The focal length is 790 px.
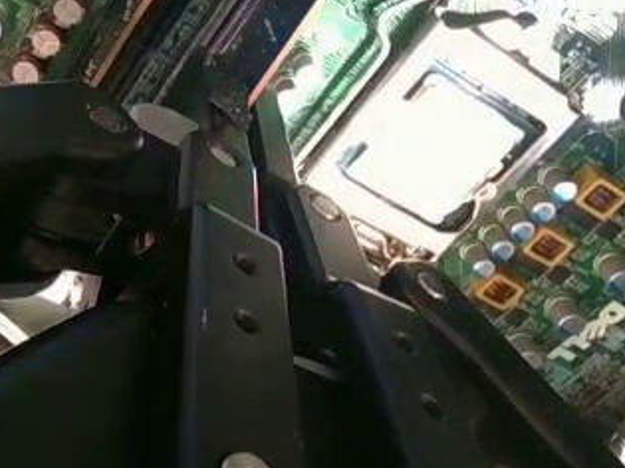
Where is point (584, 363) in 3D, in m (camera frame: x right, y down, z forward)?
(0.081, 0.039, 0.258)

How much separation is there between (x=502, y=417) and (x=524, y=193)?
0.116 meters

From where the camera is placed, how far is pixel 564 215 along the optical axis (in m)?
0.216

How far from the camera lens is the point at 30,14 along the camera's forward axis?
6.36 inches

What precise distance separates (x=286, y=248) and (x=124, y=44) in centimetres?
6.6

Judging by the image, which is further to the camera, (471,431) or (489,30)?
(489,30)

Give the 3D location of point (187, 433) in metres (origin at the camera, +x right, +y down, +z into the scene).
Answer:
(-0.011, 0.017, 0.067)

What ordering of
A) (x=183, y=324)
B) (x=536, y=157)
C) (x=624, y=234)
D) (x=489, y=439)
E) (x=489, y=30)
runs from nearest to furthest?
(x=183, y=324)
(x=489, y=439)
(x=489, y=30)
(x=536, y=157)
(x=624, y=234)

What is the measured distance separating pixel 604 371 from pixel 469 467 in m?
0.194

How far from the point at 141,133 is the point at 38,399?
0.054 m

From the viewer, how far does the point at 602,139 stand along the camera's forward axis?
20.7cm

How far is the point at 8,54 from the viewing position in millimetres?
166

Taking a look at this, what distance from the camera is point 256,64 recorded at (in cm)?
16.4

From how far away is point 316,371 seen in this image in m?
0.095

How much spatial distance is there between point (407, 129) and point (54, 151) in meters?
0.114

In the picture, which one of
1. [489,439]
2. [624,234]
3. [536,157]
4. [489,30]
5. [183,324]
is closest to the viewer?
[183,324]

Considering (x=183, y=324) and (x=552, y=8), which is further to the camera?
(x=552, y=8)

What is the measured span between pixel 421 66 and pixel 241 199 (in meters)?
0.084

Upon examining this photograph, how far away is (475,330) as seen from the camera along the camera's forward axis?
4.62 inches

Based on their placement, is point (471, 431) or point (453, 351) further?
point (453, 351)

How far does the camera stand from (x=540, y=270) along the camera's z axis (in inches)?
8.96

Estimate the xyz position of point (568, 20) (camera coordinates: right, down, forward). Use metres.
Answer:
(0.058, -0.049, 0.186)

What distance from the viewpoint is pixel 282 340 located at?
0.087m
